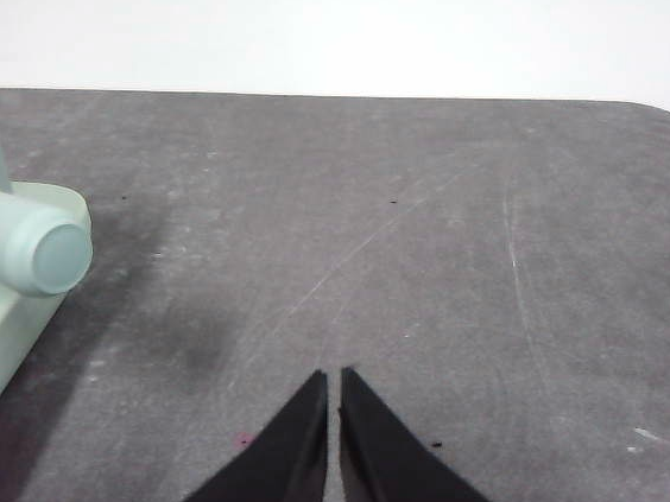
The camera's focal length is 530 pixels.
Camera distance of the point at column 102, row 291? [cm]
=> about 33.9cm
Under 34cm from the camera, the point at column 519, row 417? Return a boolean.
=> true
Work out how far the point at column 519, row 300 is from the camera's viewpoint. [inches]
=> about 13.7in
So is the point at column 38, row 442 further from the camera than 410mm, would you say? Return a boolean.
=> false
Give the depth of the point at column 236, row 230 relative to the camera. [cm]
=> about 40.6cm
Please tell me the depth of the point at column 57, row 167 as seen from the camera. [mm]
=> about 484mm
